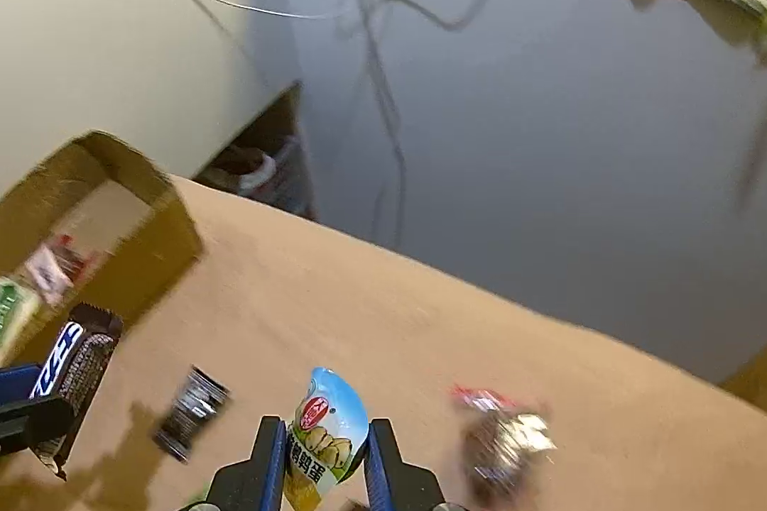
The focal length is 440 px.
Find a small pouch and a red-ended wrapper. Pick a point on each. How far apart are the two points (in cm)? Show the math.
Small pouch: pixel (328, 433), depth ≈ 10.9 cm
Red-ended wrapper: pixel (506, 441), depth ≈ 19.0 cm
Gap across the image ≈ 9.1 cm
Depth gap = 19.0 - 10.9 = 8.1 cm
Straight-line distance = sqrt(gap across the image^2 + depth gap^2) = sqrt(9.1^2 + 8.1^2) = 12.2 cm
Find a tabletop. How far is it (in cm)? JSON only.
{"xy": [601, 384], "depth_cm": 21.8}
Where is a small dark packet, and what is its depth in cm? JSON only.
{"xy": [193, 412], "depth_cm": 23.8}
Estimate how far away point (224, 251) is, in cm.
30.5
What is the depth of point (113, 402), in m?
0.26
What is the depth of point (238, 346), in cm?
26.5
